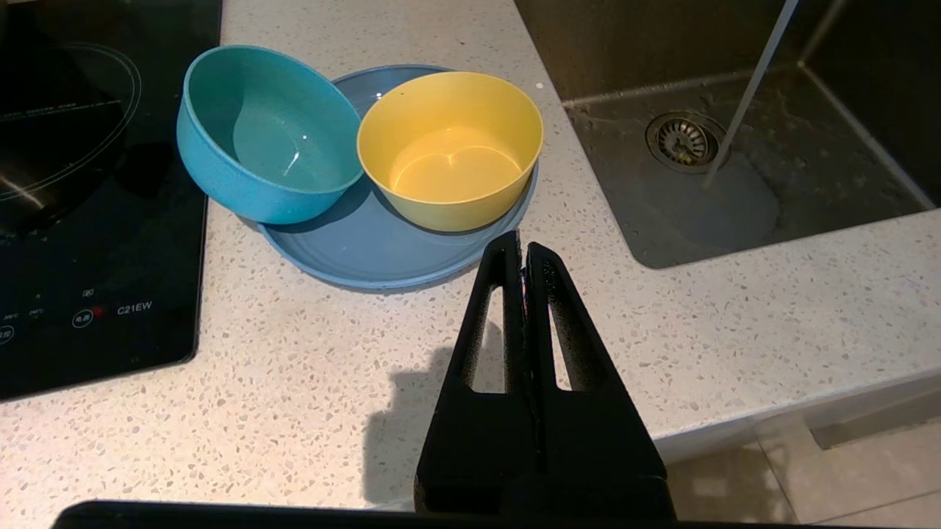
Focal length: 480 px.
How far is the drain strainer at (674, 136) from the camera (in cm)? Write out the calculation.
Real size ≈ 8.9 cm
Endpoints: (649, 125), (715, 154)
Size in pixels = √((715 − 649)² + (154 − 125)²) = 72 px
Distance from the camera = focal length × real size / size in pixels = 480 × 8.9 / 72 = 59.3 cm
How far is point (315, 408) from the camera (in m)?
0.276
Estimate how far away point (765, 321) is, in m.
0.299
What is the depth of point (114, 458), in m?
0.264
